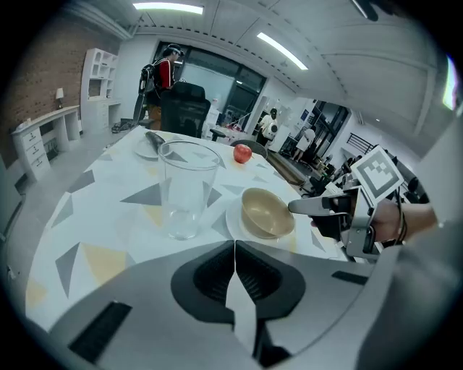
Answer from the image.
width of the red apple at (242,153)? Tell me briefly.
That'd be about 7.5 cm.
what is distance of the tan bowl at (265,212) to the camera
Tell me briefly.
24.3 cm, roughly.
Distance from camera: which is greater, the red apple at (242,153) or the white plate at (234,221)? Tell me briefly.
The red apple sits farther back.
